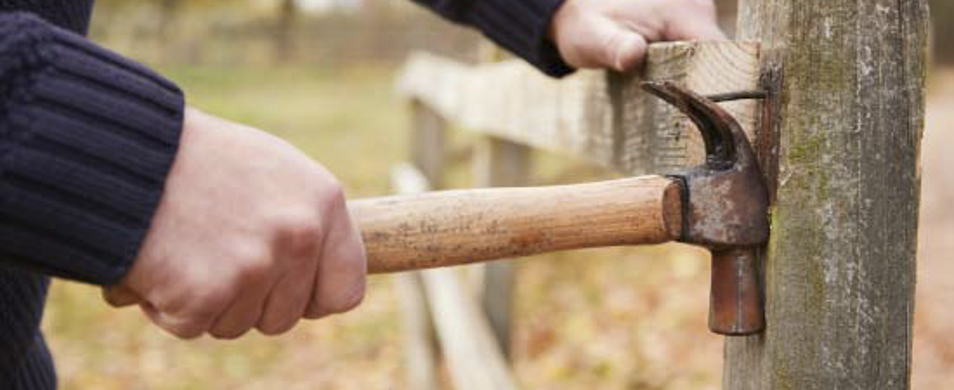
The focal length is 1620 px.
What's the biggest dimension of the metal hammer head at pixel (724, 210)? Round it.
12 cm
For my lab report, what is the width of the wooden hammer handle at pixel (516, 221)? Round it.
3 cm
